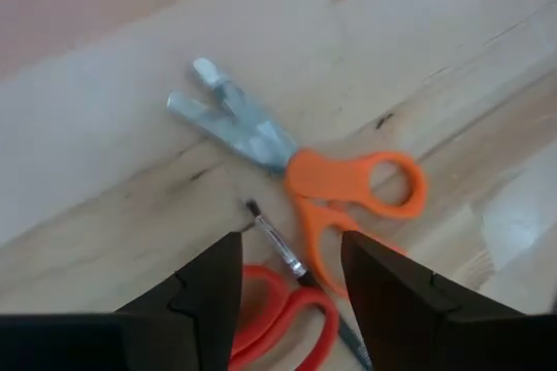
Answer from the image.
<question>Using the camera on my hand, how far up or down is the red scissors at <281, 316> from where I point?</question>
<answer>About 0.031 m down.</answer>
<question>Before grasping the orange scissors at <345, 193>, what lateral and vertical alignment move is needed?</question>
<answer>0.021 m to the right and 0.008 m up.</answer>
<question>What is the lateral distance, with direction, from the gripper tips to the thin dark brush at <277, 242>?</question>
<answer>Approximately 0.006 m to the left.</answer>
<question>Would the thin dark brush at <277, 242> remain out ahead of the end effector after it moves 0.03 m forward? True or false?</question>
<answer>false</answer>
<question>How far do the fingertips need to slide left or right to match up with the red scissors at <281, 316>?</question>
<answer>0.005 m to the left.</answer>
